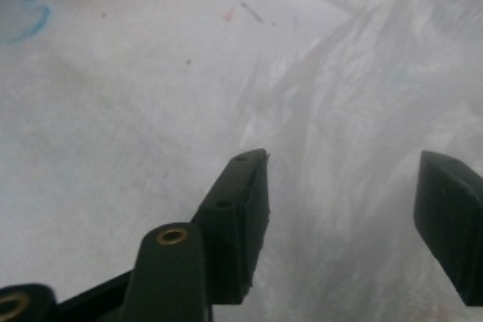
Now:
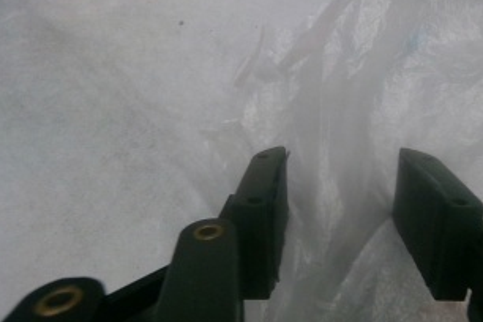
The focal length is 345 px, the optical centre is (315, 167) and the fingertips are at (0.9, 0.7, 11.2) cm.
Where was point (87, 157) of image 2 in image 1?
[107, 186]
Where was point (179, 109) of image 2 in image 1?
[188, 141]
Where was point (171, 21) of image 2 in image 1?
[179, 60]
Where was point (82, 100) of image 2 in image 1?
[101, 134]
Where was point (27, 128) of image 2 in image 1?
[52, 161]
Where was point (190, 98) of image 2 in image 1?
[198, 131]
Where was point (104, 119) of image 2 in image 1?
[122, 151]
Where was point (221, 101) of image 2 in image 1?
[226, 132]
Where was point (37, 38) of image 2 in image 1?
[58, 78]
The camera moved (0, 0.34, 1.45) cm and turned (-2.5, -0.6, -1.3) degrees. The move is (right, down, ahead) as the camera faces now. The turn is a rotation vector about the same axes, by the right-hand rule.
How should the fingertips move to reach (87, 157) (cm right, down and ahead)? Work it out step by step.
Match in image 1: (107, 186)
Lens distortion: small
With the camera's turn undone = (107, 186) rotated by (2.5, 0.6, 1.3) degrees = (112, 166)
Parallax in x = 112 − 87 = 25 px
Pixels from centre = 112 − 315 = -203 px
Depth = (focal length × move right − pixels from centre × move ahead) / parallax = (345 × 0 − (-203) × 1.45) / 25 = (0 − (-294.35)) / 25 = 294.35 / 25 = 11.8 cm
Right of the camera = (x − centre x) × depth / focal length = (87 − 315) × 11.8 / 345 = -7.8 cm
Down from the camera = (y − centre y) × depth / focal length = (157 − 167) × 11.8 / 345 = -0.3 cm
From the fingertips = (right, down, depth) − fingertips = (-7.8, -0.3, 11.8) − (0.9, 0.7, 11.2) = (-8.7, -1.0, 0.6) cm
Between the fingers? no
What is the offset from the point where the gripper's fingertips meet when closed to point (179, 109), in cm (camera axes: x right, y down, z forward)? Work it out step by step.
Match in image 1: (188, 141)
Lens distortion: small
With the camera's turn undone = (188, 141) rotated by (2.5, 0.6, 1.3) degrees = (192, 123)
Parallax in y = 123 − 109 = 14 px
Pixels from centre = 123 − 167 = -44 px
Depth = (focal length × move down − pixels from centre × move ahead) / parallax = (345 × 0.34 − (-44) × 1.45) / 14 = (117.3 − (-63.8)) / 14 = 181.1 / 14 = 12.9 cm
Right of the camera = (x − centre x) × depth / focal length = (179 − 315) × 12.9 / 345 = -5.1 cm
Down from the camera = (y − centre y) × depth / focal length = (109 − 167) × 12.9 / 345 = -2.2 cm
From the fingertips = (right, down, depth) − fingertips = (-5.1, -2.2, 12.9) − (0.9, 0.7, 11.2) = (-6.0, -2.9, 1.7) cm
Between the fingers? no
